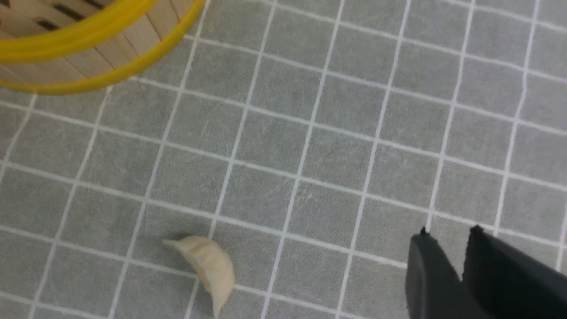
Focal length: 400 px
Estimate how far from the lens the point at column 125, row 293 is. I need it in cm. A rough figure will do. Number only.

27

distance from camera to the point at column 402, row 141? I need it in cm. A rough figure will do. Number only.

29

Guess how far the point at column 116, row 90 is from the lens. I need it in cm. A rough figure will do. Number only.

29

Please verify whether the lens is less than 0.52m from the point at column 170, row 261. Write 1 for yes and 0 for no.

1

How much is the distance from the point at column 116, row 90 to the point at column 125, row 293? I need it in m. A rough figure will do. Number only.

0.14

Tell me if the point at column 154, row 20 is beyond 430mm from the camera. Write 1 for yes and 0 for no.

0

